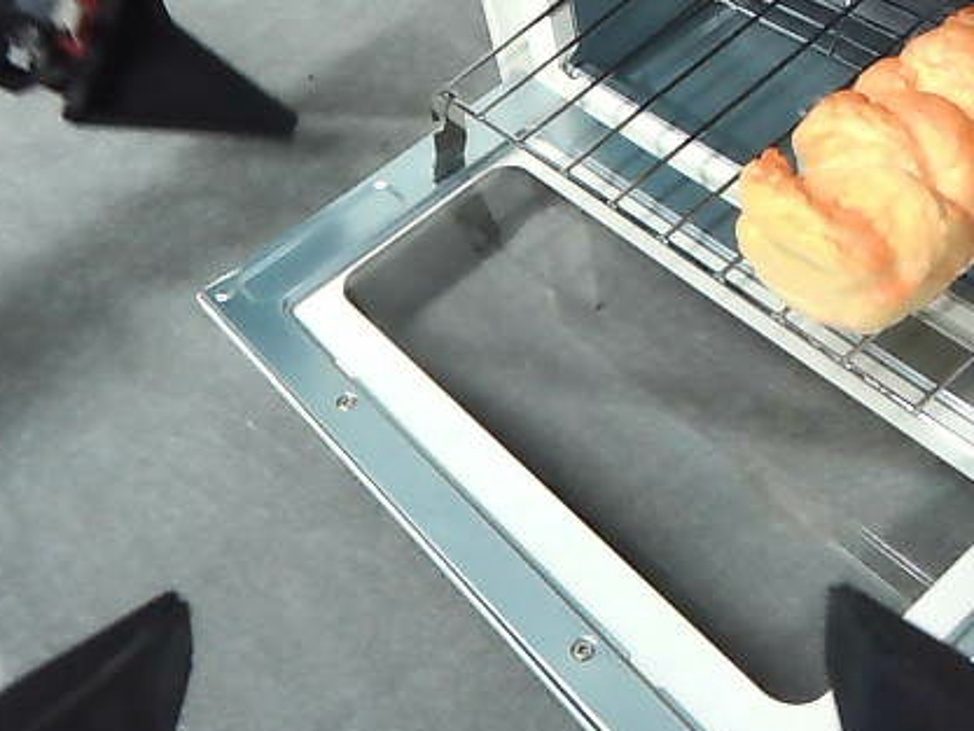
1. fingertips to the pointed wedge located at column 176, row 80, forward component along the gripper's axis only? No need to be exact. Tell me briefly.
About 29 centimeters.
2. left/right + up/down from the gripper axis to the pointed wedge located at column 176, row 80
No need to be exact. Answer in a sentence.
Move 12 centimeters to the left and 3 centimeters up.
